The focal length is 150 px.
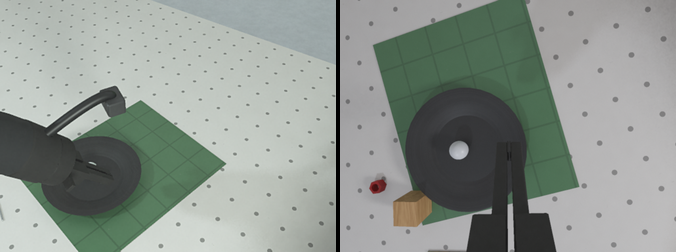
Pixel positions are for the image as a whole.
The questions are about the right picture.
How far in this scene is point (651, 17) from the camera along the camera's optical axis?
8.46 inches

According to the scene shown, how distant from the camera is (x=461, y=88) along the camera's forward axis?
0.22m

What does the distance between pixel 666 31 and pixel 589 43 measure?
11.1 cm

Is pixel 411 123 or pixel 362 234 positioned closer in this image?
pixel 411 123

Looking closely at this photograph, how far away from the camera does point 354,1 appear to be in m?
0.25

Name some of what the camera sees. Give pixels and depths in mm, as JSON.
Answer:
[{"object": "block", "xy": [411, 209], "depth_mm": 207}, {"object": "plate", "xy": [469, 126], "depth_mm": 231}, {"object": "nut", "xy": [375, 187], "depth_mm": 246}, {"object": "ball", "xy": [458, 149], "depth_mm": 206}]

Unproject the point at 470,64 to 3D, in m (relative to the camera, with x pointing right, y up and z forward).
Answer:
(-0.060, 0.099, 0.234)

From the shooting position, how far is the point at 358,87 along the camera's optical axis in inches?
9.90

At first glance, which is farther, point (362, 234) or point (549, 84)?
point (362, 234)

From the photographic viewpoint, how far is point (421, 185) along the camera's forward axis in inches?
8.80

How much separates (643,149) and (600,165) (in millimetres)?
65

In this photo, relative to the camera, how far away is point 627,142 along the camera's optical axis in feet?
0.72

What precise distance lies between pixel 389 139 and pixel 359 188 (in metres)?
0.10

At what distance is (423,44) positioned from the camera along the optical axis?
9.46 inches

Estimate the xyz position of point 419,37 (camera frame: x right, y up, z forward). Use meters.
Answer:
(-0.145, 0.145, 0.240)

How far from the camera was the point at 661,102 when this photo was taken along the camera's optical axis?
0.705 ft

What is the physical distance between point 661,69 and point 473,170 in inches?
12.60

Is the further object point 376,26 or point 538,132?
point 376,26
